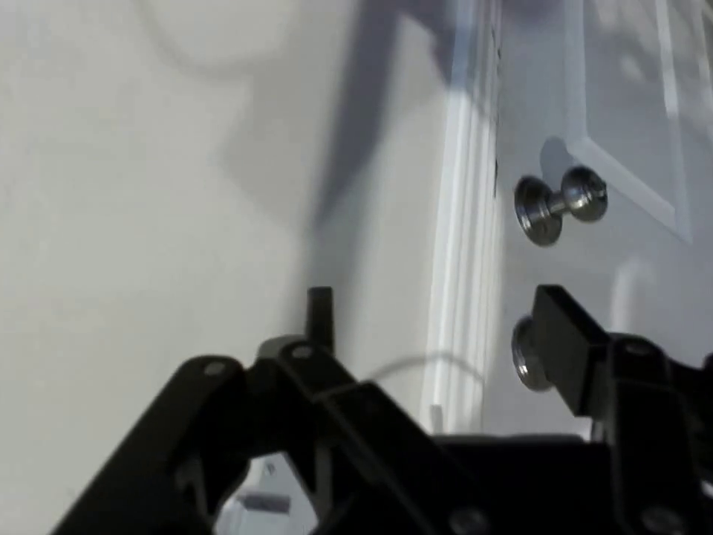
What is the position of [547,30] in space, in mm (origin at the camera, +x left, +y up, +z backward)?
(-227, 283, -661)

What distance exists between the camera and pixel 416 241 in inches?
15.94

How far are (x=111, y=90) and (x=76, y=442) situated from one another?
0.181 m

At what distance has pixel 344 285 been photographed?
0.349 meters

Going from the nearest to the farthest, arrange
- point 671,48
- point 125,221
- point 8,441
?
point 8,441, point 125,221, point 671,48

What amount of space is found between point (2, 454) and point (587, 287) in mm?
491

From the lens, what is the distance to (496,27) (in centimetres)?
59.1

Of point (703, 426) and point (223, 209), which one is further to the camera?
point (223, 209)

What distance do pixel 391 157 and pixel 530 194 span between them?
167 millimetres

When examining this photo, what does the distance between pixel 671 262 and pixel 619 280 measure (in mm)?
145

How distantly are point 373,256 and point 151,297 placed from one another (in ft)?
0.509

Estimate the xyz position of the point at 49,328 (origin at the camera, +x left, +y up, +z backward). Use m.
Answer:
(0.139, -0.028, -0.242)

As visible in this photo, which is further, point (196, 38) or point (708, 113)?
point (708, 113)

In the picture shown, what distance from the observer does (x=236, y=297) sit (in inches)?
11.88

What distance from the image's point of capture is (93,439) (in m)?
0.239

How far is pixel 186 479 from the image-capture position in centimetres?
8.7

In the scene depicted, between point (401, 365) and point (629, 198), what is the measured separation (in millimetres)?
445

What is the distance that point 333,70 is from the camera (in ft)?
1.315

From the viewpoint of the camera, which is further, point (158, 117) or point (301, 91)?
point (301, 91)

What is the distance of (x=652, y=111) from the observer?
2.529 feet

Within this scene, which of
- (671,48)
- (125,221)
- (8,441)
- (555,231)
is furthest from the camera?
(671,48)

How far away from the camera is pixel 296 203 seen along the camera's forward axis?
1.132ft

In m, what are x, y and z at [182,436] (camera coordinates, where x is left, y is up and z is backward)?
(0.030, -0.029, -0.093)
